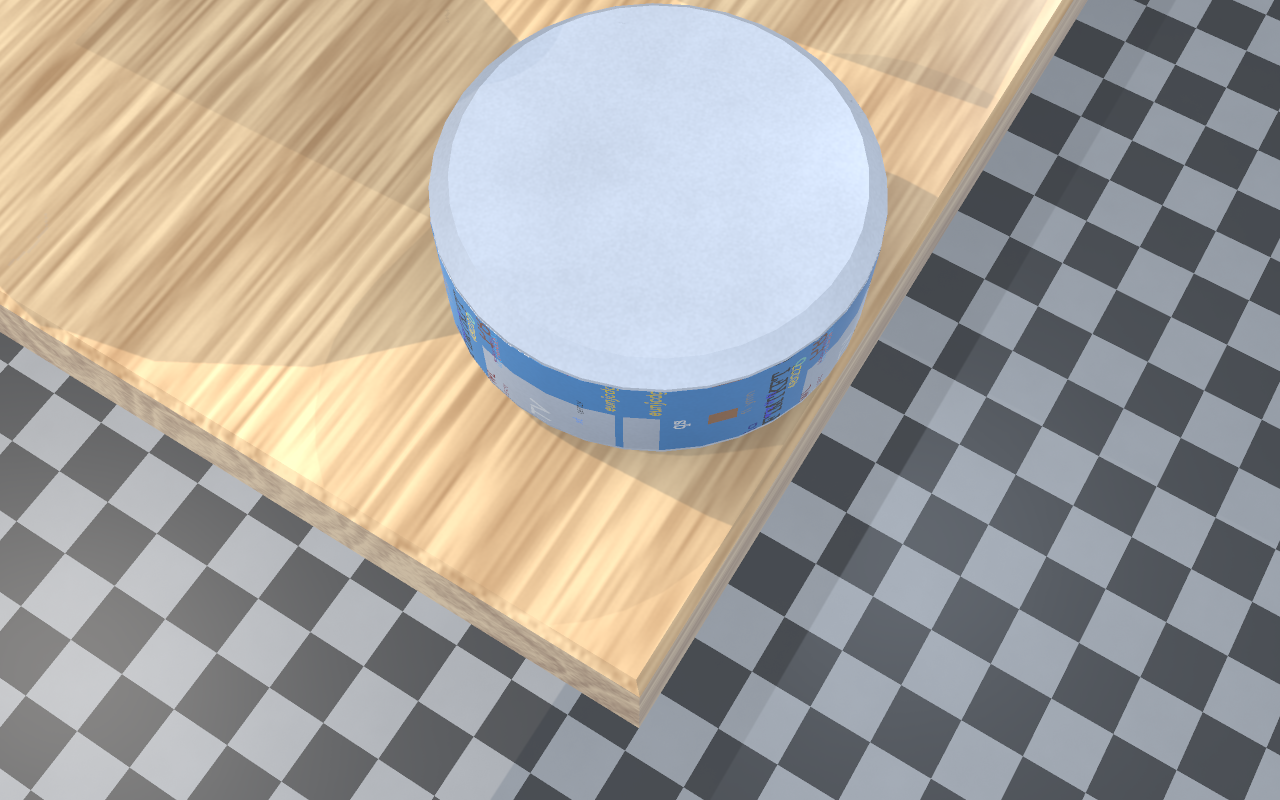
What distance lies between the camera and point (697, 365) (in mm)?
245

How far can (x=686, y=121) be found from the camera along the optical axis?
265mm

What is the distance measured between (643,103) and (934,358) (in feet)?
2.755

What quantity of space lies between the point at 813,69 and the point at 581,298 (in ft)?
0.216

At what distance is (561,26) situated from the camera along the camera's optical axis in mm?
274

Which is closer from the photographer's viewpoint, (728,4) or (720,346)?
(720,346)

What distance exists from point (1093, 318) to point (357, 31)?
876 mm

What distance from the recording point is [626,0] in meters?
0.322

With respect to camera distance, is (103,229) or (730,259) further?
(103,229)

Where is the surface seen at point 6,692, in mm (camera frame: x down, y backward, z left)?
(198, -963, 428)

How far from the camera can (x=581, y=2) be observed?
322 millimetres

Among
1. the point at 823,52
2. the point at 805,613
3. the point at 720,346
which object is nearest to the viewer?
the point at 720,346

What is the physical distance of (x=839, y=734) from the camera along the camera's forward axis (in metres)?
0.955

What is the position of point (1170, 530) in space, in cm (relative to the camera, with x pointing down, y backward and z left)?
(9.3, -101.8, -37.9)

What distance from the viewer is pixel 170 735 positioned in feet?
3.122

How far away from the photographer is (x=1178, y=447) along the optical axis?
1.046 m

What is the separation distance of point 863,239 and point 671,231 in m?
0.034
